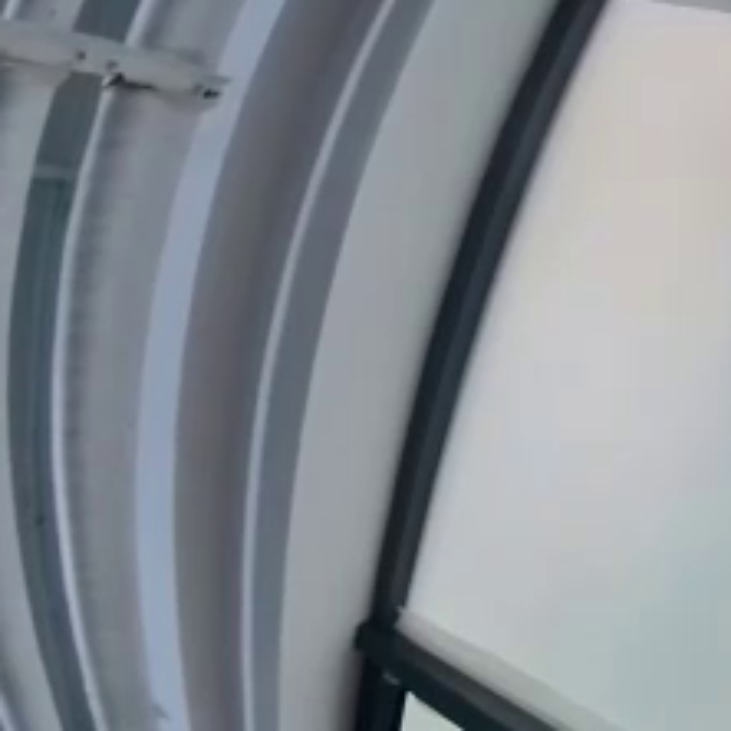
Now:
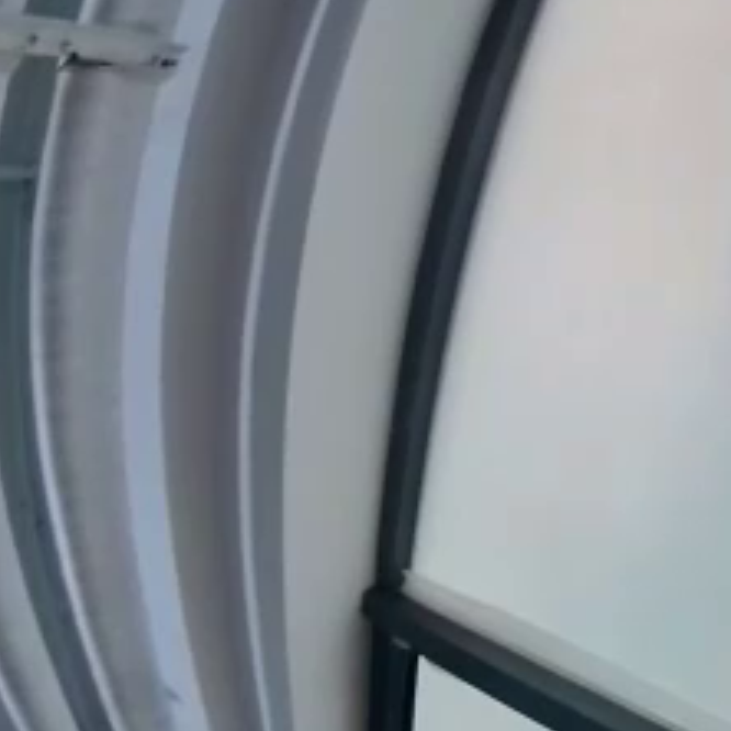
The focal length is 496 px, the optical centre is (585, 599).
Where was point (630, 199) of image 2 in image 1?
[647, 270]
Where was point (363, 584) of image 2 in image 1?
[359, 618]
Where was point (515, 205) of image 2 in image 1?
[535, 266]
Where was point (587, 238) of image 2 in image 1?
[603, 305]
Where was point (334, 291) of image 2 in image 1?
[355, 337]
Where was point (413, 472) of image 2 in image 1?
[416, 514]
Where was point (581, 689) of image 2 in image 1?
out of view
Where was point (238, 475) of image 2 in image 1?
[245, 504]
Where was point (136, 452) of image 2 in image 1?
[148, 474]
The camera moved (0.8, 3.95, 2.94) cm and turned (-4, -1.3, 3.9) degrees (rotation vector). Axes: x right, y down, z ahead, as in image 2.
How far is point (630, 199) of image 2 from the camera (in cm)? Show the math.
Same point in image 1: (647, 270)
Lens distortion: too large to triangulate
Depth ≈ 72.8 cm
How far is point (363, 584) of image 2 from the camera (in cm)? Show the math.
Same point in image 1: (359, 618)
Lens distortion: too large to triangulate
Depth ≈ 118.2 cm
